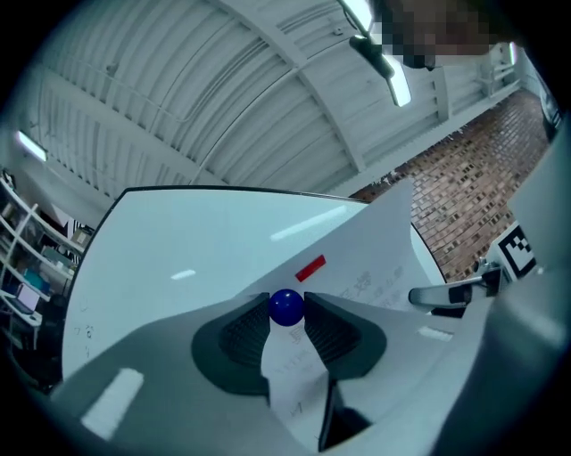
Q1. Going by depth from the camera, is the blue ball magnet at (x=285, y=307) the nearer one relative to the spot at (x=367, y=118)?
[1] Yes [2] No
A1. 1

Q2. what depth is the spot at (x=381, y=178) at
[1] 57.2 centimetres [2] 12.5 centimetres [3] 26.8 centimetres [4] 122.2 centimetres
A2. 4

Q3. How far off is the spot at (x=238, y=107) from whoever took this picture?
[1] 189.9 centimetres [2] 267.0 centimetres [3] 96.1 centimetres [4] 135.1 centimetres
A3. 3

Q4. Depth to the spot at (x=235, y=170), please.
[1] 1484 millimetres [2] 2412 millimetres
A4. 1

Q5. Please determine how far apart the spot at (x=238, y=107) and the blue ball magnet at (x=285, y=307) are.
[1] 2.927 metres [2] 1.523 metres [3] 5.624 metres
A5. 2

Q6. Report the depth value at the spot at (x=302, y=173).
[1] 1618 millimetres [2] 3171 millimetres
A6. 1

